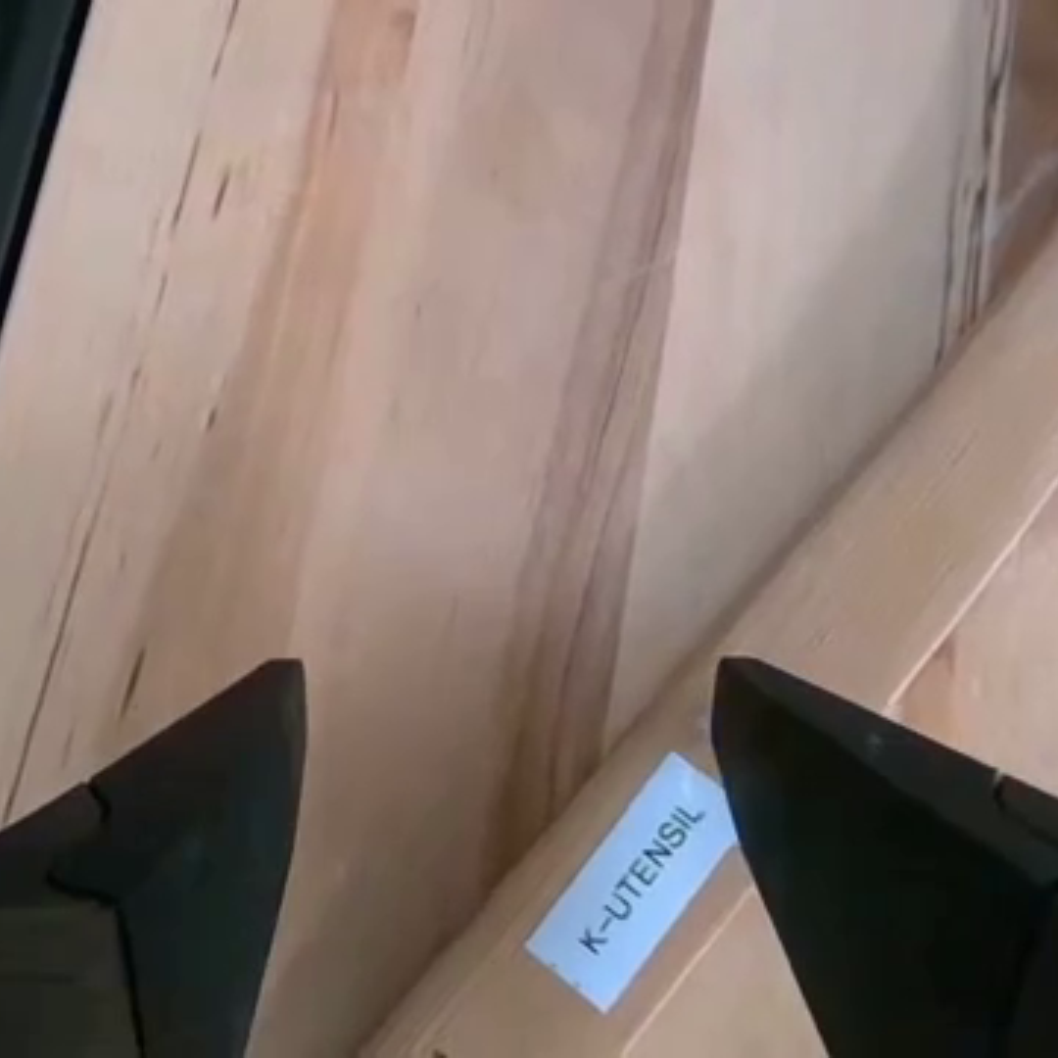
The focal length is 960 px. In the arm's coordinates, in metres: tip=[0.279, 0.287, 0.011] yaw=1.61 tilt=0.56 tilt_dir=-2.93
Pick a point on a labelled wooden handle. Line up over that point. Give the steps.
Labelled wooden handle: pixel (889, 615)
Going straight down, the gripper lands at: (531, 694)
Error right in the image ≈ 0.047 m
Error up in the image ≈ 0.010 m
Image right, in the arm's axes = (cos(yaw), sin(yaw)) = (cos(1.61), sin(1.61)) = (-0.039, 0.999)
Image up, in the arm's axes = (-sin(yaw), cos(yaw)) = (-0.999, -0.039)
Move = error right · image right + error up · image up = 0.047 · (-0.039, 0.999) + 0.010 · (-0.999, -0.039) = (-0.012, 0.047) m
New position = tip + move = (0.279, 0.287) + (-0.012, 0.047) = (0.267, 0.334) m
Distance to move = √((-0.012)² + 0.047²) = 0.049 m
Lined up already (within 0.02 m)? 0.049 ≥ 0.02, so no
